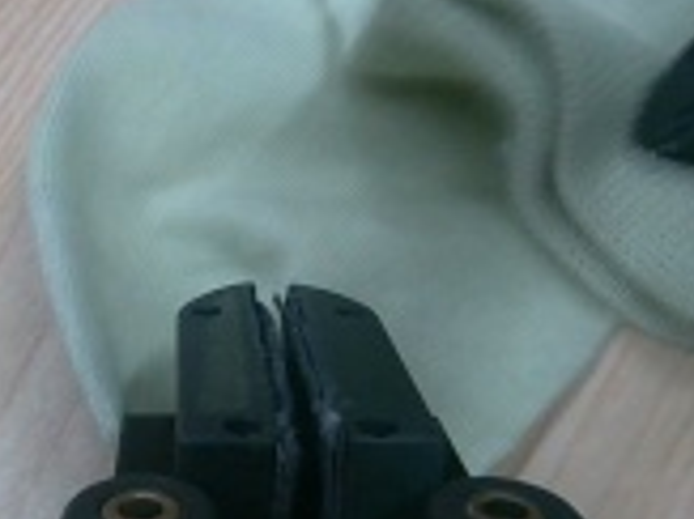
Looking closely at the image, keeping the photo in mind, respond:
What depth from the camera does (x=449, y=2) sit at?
115 mm

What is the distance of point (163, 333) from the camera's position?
0.329ft

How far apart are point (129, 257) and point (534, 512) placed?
2.14 inches

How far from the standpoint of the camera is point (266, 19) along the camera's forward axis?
127mm

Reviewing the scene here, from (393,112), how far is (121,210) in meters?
0.036

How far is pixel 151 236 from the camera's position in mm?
107

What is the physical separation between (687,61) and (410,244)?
0.033m

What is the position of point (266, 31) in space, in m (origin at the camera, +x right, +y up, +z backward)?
(-0.011, 0.030, -0.125)

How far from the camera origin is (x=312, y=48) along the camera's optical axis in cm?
12.5

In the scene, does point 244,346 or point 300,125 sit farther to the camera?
point 300,125

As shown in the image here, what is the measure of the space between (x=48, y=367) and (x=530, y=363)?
0.058 metres

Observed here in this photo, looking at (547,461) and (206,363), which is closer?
(206,363)

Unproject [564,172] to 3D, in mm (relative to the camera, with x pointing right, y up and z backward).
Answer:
(23, 9, -109)

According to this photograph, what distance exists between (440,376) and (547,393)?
15mm

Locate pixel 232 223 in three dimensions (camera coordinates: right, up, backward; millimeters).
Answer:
(-14, 4, -108)

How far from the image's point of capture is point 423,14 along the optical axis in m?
0.115

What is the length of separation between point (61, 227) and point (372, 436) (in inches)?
1.82

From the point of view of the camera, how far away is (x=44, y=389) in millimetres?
112

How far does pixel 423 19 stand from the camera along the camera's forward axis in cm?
11.5

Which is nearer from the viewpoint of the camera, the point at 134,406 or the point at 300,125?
the point at 134,406

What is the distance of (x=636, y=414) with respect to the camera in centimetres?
11.7
